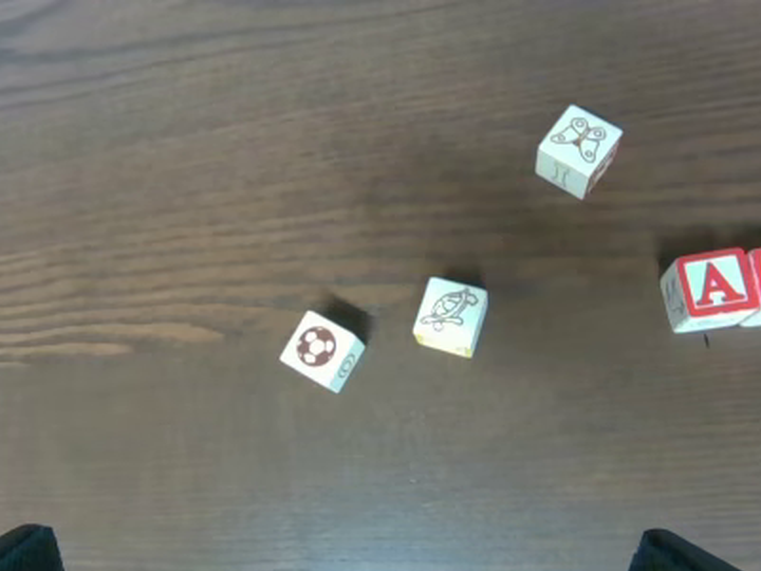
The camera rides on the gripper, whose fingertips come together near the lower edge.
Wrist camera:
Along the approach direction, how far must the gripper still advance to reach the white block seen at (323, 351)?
Looks like 21 centimeters.
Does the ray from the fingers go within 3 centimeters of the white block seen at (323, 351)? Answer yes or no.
no
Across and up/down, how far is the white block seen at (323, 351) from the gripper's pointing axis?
Go 1 centimeter left and 7 centimeters down.
